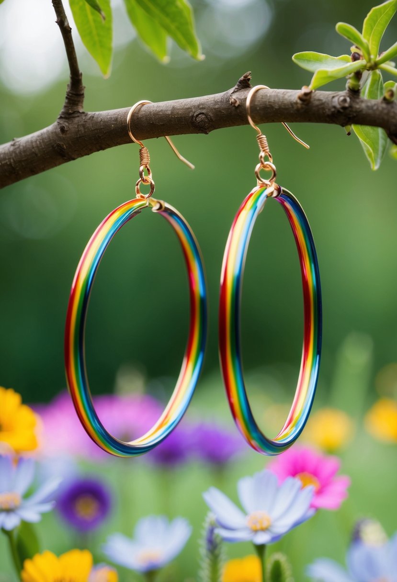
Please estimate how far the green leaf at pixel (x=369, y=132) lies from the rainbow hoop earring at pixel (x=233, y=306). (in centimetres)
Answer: Roughly 4.0 cm.
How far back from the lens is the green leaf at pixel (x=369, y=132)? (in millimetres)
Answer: Depth: 158 mm.
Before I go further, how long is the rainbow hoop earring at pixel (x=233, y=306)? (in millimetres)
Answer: Roughly 67 mm at its longest.
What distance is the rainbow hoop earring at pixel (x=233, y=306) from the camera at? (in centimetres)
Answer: The camera is 15.3 cm from the rainbow hoop earring at pixel (x=233, y=306).
